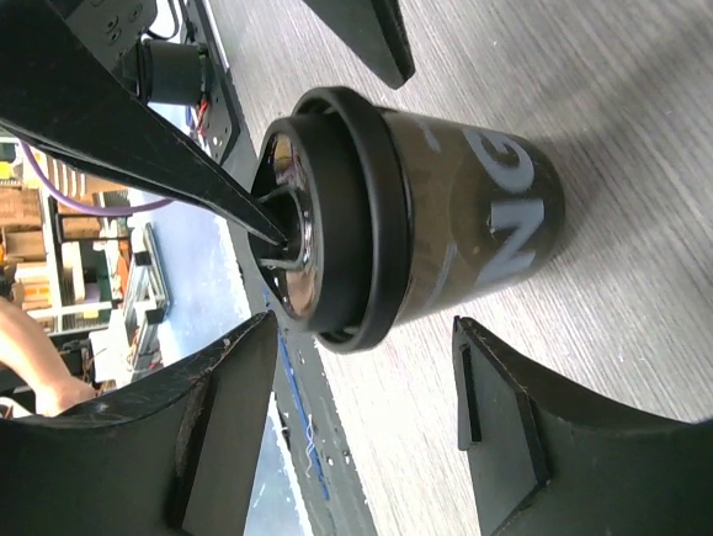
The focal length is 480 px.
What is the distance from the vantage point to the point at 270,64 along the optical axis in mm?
412

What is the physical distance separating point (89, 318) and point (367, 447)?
394.7cm

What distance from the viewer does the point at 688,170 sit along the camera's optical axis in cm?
15.7

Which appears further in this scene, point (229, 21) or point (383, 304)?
point (229, 21)

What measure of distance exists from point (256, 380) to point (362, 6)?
124 millimetres

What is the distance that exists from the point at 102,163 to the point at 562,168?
0.546 feet

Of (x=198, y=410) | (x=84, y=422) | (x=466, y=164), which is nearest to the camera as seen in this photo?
(x=84, y=422)

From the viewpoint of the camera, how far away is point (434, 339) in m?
0.272

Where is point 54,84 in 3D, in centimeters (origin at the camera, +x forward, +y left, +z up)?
(9.2, 5.7, 3.5)

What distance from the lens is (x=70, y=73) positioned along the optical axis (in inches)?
3.71

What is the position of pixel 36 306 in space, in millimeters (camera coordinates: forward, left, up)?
(3520, 2315, -276)

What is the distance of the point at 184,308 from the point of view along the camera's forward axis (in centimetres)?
71.8

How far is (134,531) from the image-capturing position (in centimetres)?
6.7

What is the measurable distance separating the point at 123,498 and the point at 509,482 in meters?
0.063

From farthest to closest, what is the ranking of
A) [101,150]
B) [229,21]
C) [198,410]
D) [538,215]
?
[229,21]
[538,215]
[101,150]
[198,410]

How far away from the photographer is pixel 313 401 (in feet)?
1.325

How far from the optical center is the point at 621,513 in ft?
0.178

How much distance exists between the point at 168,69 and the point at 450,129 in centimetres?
42.6

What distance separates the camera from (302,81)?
0.368 metres

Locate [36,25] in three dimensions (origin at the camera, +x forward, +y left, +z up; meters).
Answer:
(0.082, 0.054, 0.041)

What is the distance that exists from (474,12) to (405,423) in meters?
0.233

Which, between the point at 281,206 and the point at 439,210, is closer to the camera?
the point at 439,210

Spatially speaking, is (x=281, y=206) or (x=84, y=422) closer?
(x=84, y=422)
